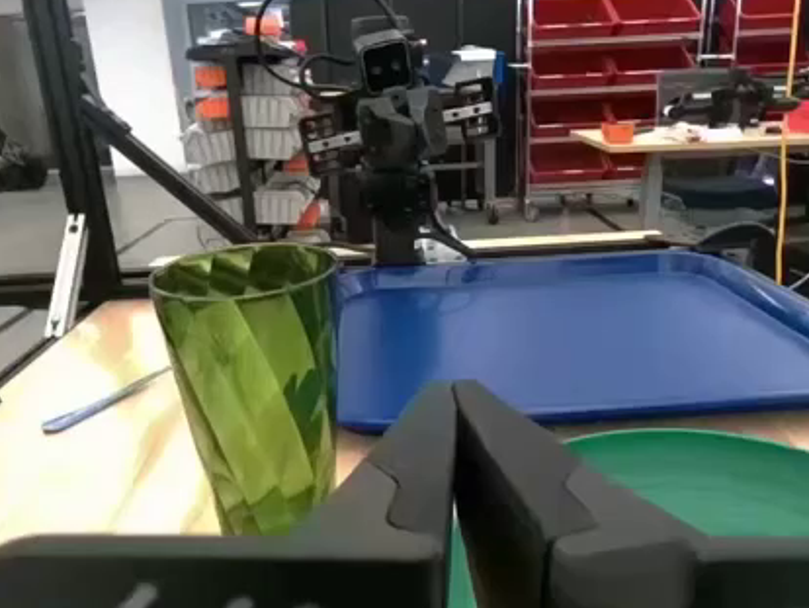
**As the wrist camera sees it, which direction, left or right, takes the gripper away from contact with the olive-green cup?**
right

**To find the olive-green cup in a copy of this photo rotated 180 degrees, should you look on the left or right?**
right

